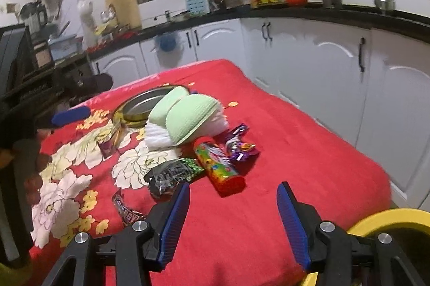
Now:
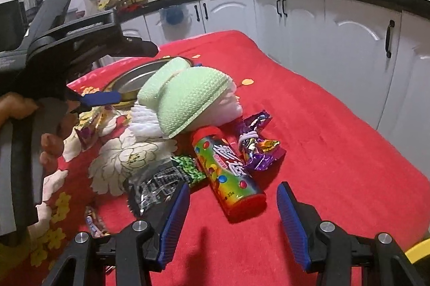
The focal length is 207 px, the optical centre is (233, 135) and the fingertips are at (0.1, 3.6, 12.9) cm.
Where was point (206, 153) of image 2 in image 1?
[203, 153]
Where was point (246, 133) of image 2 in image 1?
[231, 139]
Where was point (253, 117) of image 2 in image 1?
[236, 128]
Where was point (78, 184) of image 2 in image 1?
[103, 183]
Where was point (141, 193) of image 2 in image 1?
[159, 180]
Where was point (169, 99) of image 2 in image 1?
[175, 119]
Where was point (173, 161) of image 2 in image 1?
[180, 160]
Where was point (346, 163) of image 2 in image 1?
[304, 155]
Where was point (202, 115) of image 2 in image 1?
[200, 128]
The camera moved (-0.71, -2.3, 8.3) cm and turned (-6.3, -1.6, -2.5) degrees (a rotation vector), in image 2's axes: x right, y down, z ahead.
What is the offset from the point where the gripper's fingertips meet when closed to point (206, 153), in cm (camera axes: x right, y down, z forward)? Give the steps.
Same point in image 1: (203, 153)
Lens distortion: small
Without the rotation = (203, 153) rotated by (6.3, 1.6, 2.5) degrees = (209, 129)
Parallax in y = 129 - 153 = -24 px
Pixels from centre = 129 - 135 = -6 px
Depth = (focal length × move down - pixels from centre × move ahead) / parallax = (207 × (-2.3) - (-6) × 8.3) / (-24) = (-476.1 - (-49.8)) / (-24) = -426.3 / (-24) = 17.8 cm
Right of the camera = (x - centre x) × depth / focal length = (206 - 233) × 17.8 / 207 = -2.3 cm
Down from the camera = (y - centre y) × depth / focal length = (153 - 135) × 17.8 / 207 = 1.5 cm
From the fingertips = (right, down, depth) - fingertips = (-2.3, 1.5, 17.8) - (0.1, 3.6, 12.9) = (-2.4, -2.1, 4.9) cm
Would the fingertips close on that exact spot? no
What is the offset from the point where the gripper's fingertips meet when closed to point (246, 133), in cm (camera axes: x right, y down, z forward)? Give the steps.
Same point in image 1: (231, 139)
Lens distortion: small
Without the rotation = (231, 139) rotated by (6.3, 1.6, 2.5) degrees = (237, 116)
Parallax in y = 116 - 133 = -17 px
Pixels from centre = 116 - 135 = -19 px
Depth = (focal length × move down - pixels from centre × move ahead) / parallax = (207 × (-2.3) - (-19) × 8.3) / (-17) = (-476.1 - (-157.7)) / (-17) = -318.4 / (-17) = 18.7 cm
Right of the camera = (x - centre x) × depth / focal length = (246 - 233) × 18.7 / 207 = 1.2 cm
Down from the camera = (y - centre y) × depth / focal length = (133 - 135) × 18.7 / 207 = -0.2 cm
From the fingertips = (right, down, depth) - fingertips = (1.2, -0.2, 18.7) - (0.1, 3.6, 12.9) = (1.1, -3.8, 5.8) cm
Would the fingertips close on that exact spot? no
